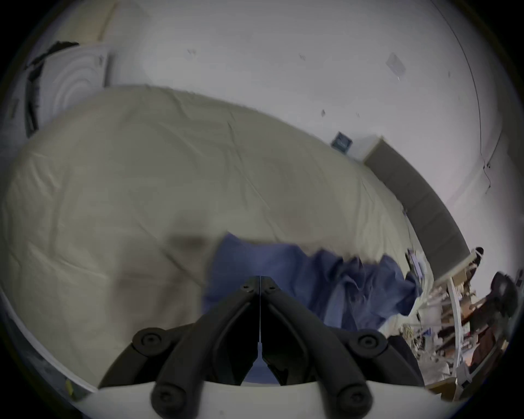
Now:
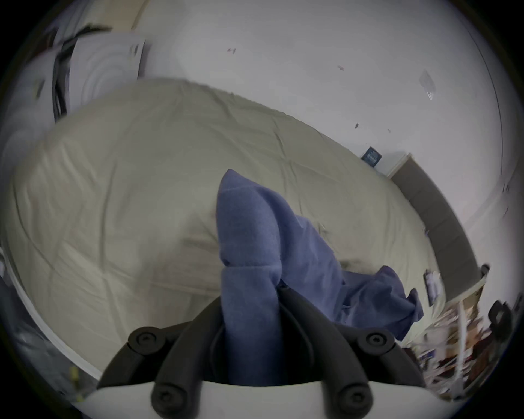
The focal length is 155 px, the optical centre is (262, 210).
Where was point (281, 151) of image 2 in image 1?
[229, 139]
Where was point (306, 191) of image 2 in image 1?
[251, 174]
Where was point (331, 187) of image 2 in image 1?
[285, 169]
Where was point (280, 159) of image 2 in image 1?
[226, 147]
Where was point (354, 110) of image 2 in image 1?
[318, 97]
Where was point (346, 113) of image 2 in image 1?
[310, 101]
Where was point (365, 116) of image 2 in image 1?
[330, 102]
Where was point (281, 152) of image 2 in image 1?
[230, 140]
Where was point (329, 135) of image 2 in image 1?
[295, 125]
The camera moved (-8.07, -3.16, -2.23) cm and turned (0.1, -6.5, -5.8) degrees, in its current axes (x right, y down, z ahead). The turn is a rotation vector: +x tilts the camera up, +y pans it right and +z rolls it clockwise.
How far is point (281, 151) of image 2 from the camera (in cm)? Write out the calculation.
In image 1: (229, 139)
Lens distortion: too large to triangulate
Depth by eye ≈ 43.3 cm
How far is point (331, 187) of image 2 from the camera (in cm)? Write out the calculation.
In image 1: (285, 169)
Lens distortion: too large to triangulate
Depth by eye ≈ 41.5 cm
